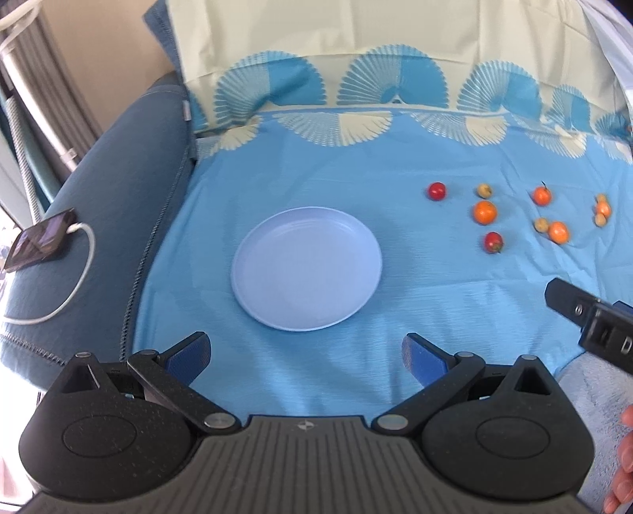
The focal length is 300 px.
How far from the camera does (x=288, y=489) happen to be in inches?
1.61

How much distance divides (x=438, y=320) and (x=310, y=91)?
1.780ft

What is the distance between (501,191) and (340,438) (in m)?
0.540

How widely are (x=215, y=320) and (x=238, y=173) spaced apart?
0.984 ft

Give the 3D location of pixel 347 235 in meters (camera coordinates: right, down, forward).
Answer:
(0.054, -0.040, 0.413)

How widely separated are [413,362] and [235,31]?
677 millimetres

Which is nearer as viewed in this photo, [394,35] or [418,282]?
[418,282]

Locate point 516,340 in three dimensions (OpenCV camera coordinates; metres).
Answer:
(0.263, 0.096, 0.295)

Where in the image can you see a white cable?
(80,280)

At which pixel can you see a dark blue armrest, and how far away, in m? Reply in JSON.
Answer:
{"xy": [99, 190], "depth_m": 0.351}

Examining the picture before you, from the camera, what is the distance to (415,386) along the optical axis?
11.56 inches

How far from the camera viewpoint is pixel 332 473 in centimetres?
4.5

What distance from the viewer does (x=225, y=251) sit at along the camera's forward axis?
429 millimetres

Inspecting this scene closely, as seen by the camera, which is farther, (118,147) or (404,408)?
(118,147)

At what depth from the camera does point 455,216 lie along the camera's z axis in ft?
1.380

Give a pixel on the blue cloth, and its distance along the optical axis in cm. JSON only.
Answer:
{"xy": [356, 166], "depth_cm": 50.9}

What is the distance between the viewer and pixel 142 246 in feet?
1.338

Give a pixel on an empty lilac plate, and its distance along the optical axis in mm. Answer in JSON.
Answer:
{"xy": [307, 269], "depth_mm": 398}

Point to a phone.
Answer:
(36, 240)

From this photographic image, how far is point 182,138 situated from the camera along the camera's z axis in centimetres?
54.9

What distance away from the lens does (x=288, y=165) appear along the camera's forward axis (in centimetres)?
52.9

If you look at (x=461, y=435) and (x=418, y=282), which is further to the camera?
(x=418, y=282)
